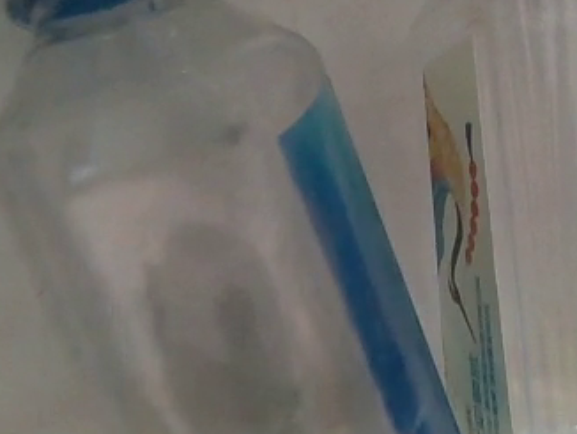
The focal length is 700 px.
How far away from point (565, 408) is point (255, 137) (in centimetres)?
6.2

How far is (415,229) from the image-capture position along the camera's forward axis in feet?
0.50

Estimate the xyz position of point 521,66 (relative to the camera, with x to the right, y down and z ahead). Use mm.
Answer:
(35, -23, 105)

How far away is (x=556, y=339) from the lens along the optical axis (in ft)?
0.33

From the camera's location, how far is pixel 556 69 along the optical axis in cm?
10.5

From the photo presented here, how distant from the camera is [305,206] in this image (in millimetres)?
113

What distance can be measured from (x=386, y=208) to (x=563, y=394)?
6.1 centimetres

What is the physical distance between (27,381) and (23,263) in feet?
0.08

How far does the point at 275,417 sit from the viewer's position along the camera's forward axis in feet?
0.37

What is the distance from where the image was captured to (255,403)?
11.2 cm

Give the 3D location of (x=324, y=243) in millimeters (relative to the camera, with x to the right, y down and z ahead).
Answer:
(6, 4, 114)

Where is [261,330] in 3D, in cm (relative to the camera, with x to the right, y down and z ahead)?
(-0.4, 1.8, 11.1)

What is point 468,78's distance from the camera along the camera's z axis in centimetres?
10.7

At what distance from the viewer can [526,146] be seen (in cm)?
10.5

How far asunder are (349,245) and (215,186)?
25mm

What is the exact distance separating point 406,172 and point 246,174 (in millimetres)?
55

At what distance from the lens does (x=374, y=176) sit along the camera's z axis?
0.498ft

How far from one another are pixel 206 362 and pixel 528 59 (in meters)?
0.07
